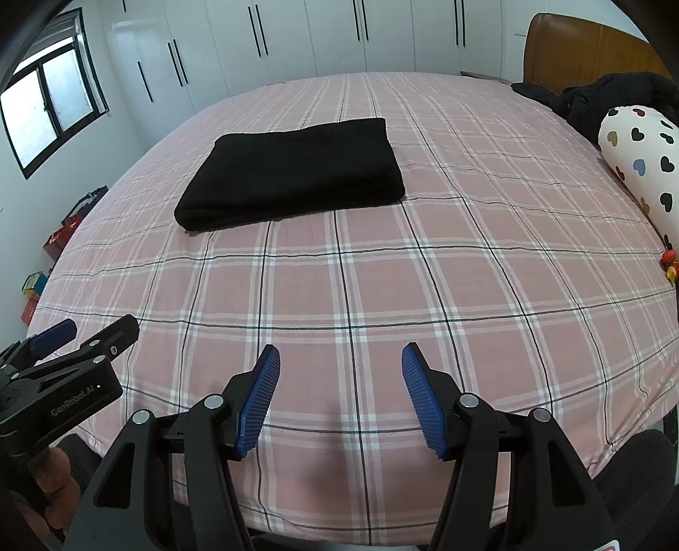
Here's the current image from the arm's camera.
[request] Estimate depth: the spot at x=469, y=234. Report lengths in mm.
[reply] 264mm
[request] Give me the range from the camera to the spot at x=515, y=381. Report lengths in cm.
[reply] 16.3cm
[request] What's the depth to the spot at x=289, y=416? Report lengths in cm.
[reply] 17.2cm
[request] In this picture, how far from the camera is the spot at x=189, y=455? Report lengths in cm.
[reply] 5.0cm
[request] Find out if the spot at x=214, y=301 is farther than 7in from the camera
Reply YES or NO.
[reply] YES
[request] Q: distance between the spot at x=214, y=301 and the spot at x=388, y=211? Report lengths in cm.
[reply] 22.1cm
